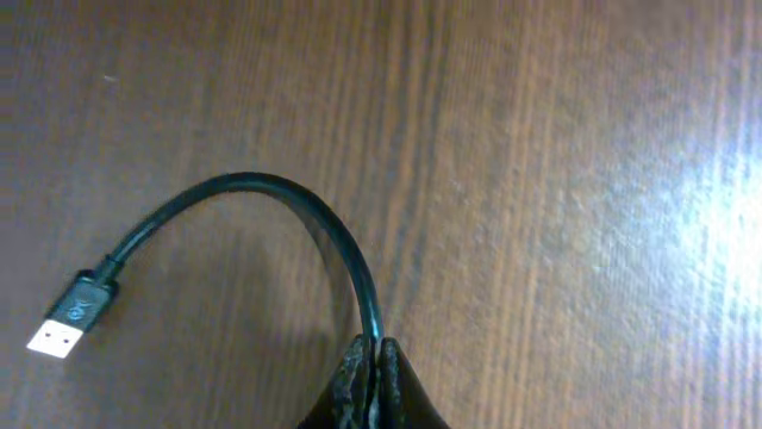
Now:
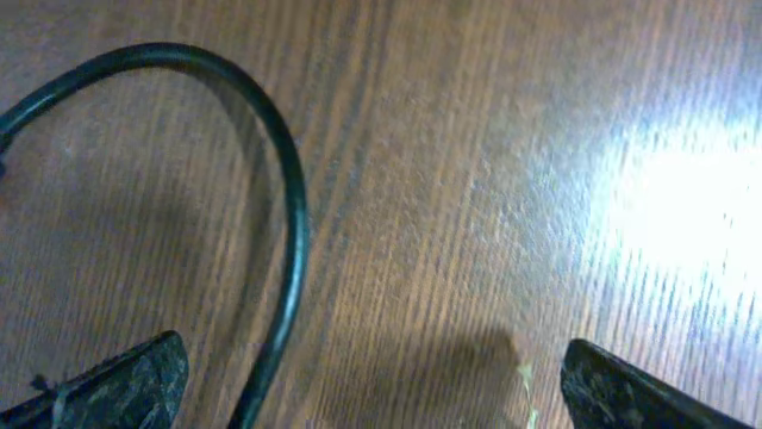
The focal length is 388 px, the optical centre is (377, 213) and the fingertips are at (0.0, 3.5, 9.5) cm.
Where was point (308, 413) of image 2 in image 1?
out of view
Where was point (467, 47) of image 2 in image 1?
[515, 145]
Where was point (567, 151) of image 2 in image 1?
[636, 242]
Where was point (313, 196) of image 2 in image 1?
[380, 303]
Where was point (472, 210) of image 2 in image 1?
[537, 309]
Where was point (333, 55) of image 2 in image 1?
[386, 165]
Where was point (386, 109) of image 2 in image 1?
[440, 212]
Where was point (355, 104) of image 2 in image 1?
[410, 209]
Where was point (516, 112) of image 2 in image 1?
[573, 205]
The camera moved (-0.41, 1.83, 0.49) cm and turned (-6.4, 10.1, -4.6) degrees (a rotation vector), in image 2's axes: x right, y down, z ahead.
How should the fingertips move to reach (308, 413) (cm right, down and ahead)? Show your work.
Same point in image 1: out of view, so can't triangulate
Depth ≈ 11.6 cm
Right of the camera = (x − centre x) × depth ÷ focal length = (308 − 377) × 11.6 ÷ 388 = -2.1 cm
Down from the camera = (y − centre y) × depth ÷ focal length = (413 − 213) × 11.6 ÷ 388 = 6.0 cm
Offset = (right, down, depth) − fingertips = (-2.1, 6.0, 11.6) − (0.0, 3.5, 9.5) = (-2.1, 2.5, 2.1) cm
Is that point where the fingertips would close? no
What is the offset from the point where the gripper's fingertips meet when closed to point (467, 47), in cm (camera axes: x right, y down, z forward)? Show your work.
Same point in image 1: (515, 145)
Lens distortion: small
Corrected for the turn = (515, 145) rotated by (6.4, -10.1, 4.6) degrees = (451, 112)
Parallax in y = 112 − 47 = 65 px
Pixels from centre = 112 − 213 = -101 px
Depth = (focal length × move down − pixels from centre × move ahead) ÷ parallax = (388 × 1.83 − (-101) × 0.49) ÷ 65 = (710.04 − (-49.49)) ÷ 65 = 759.53 ÷ 65 = 11.7 cm
Right of the camera = (x − centre x) × depth ÷ focal length = (467 − 377) × 11.7 ÷ 388 = 2.7 cm
Down from the camera = (y − centre y) × depth ÷ focal length = (47 − 213) × 11.7 ÷ 388 = -5.0 cm
Offset = (right, down, depth) − fingertips = (2.7, -5.0, 11.7) − (0.0, 3.5, 9.5) = (2.7, -8.5, 2.2) cm
Is that point where the fingertips would close? no
